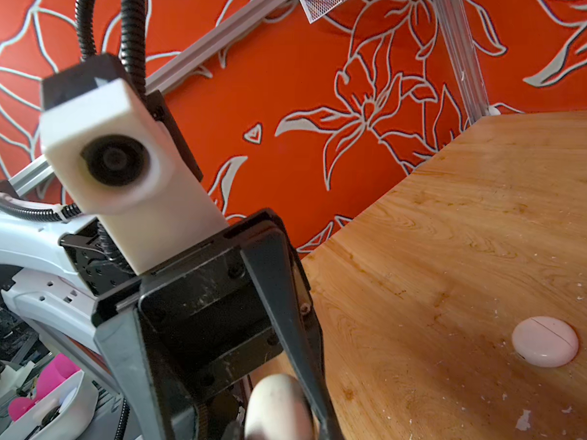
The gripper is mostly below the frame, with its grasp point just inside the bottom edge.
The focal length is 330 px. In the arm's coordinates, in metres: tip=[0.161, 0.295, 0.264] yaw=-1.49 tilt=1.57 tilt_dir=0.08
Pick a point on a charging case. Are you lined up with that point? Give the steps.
Charging case: pixel (280, 423)
Spot straight below the gripper: (286, 438)
Error right in the image ≈ 0.007 m
Error up in the image ≈ -0.008 m (measured parallel to the ground, though from here the point appears above the landing spot)
Image right, in the arm's axes = (cos(yaw), sin(yaw)) = (cos(-1.49), sin(-1.49)) = (0.081, -0.997)
Image up, in the arm's axes = (-sin(yaw), cos(yaw)) = (0.997, 0.081)
Move = error right × image right + error up × image up = 0.007 × (0.081, -0.997) + (-0.008) × (0.997, 0.081) = (-0.007, -0.008) m
Target = tip + move = (0.161, 0.295) + (-0.007, -0.008) = (0.154, 0.287) m
Length of the move = √((-0.007)² + (-0.008)²) = 0.011 m
Lined up (within 0.02 m)? 0.011 < 0.02, so yes
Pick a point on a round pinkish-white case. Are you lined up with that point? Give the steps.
Round pinkish-white case: pixel (546, 340)
Spot straight below the gripper: (286, 438)
Error right in the image ≈ 0.145 m
Error up in the image ≈ 0.180 m
Image right, in the arm's axes = (cos(yaw), sin(yaw)) = (cos(-1.49), sin(-1.49)) = (0.081, -0.997)
Image up, in the arm's axes = (-sin(yaw), cos(yaw)) = (0.997, 0.081)
Move = error right × image right + error up × image up = 0.145 × (0.081, -0.997) + 0.180 × (0.997, 0.081) = (0.191, -0.130) m
Target = tip + move = (0.161, 0.295) + (0.191, -0.130) = (0.352, 0.165) m
Length of the move = √(0.191² + (-0.130)²) = 0.231 m
Lined up (within 0.02 m)? 0.231 ≥ 0.02, so no
